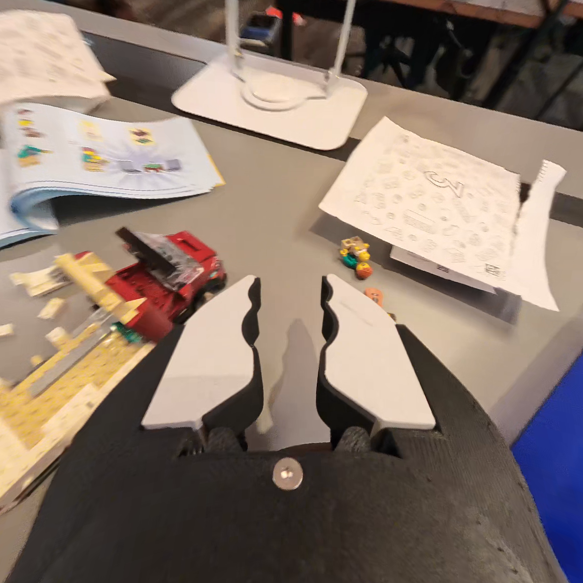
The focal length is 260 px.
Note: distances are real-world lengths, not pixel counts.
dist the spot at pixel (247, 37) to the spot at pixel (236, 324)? 207.2 centimeters
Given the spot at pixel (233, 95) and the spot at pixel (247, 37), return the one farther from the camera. the spot at pixel (247, 37)
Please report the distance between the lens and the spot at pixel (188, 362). 7.9 centimeters
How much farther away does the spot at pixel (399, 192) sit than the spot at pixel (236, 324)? 14.2 centimeters
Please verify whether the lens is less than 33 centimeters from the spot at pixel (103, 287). yes
